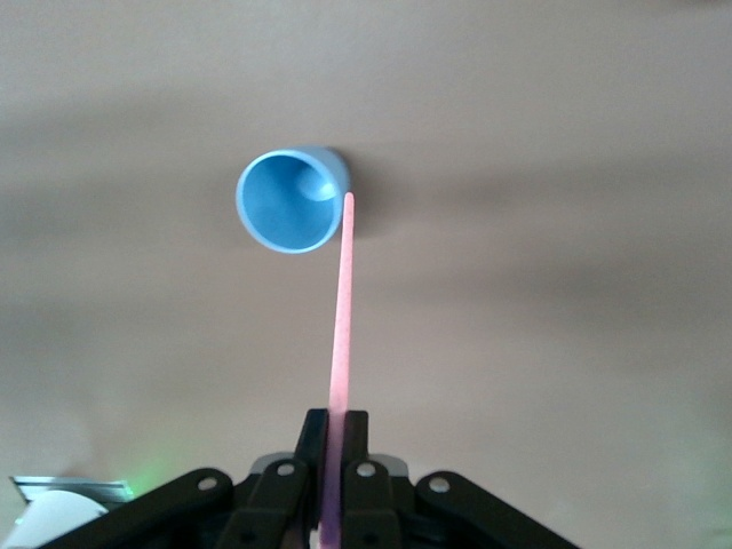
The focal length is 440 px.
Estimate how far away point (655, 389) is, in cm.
47.2
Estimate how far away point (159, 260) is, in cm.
47.5
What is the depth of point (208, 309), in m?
0.494
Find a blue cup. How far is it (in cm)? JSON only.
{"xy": [291, 191], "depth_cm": 41.5}
